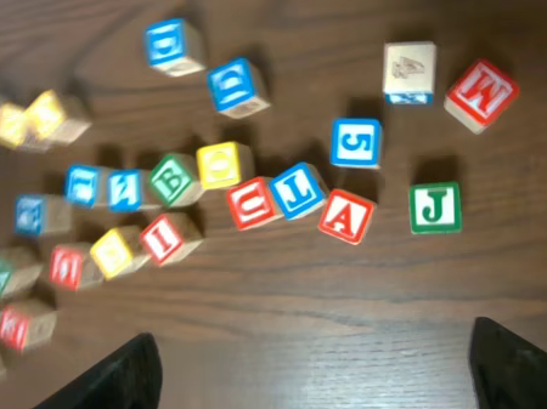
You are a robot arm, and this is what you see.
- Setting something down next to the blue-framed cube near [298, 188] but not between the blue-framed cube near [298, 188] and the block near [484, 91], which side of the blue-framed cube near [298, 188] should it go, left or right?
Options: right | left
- left
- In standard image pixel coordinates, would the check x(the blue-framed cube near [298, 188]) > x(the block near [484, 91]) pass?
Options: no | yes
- no
